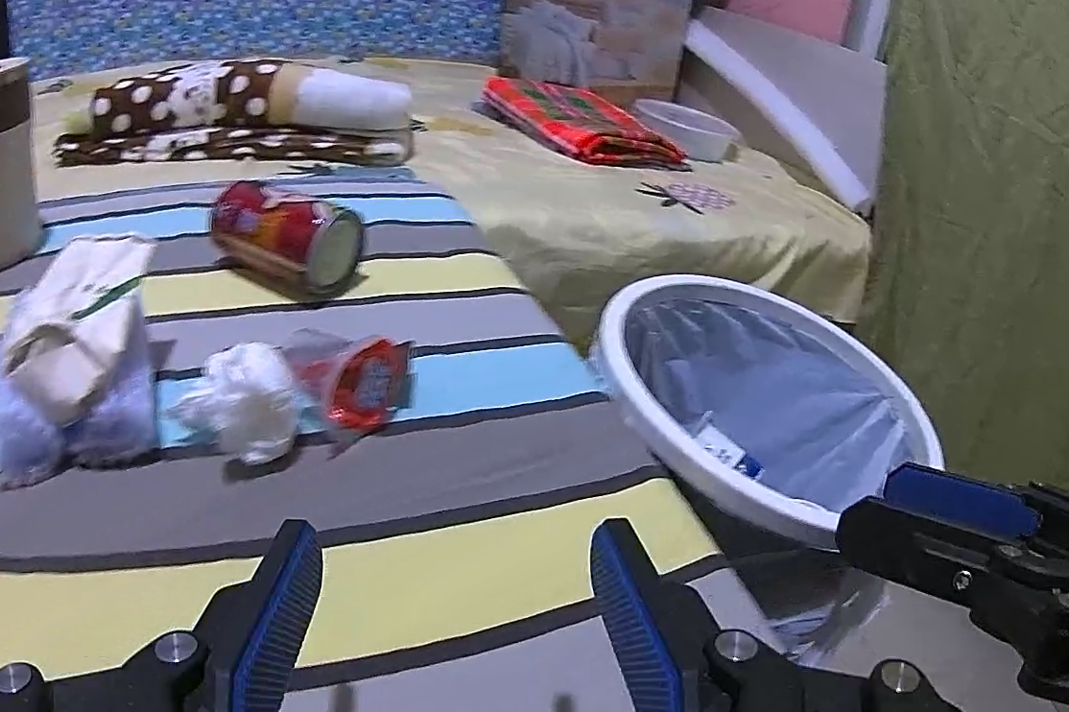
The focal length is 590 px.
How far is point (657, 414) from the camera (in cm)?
27.1
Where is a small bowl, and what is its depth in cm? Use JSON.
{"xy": [709, 139], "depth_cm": 105.8}
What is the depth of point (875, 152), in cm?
85.1
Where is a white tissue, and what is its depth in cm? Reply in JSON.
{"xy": [246, 399], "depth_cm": 20.0}
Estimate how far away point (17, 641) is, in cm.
13.8
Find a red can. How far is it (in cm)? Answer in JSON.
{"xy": [299, 239], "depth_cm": 29.5}
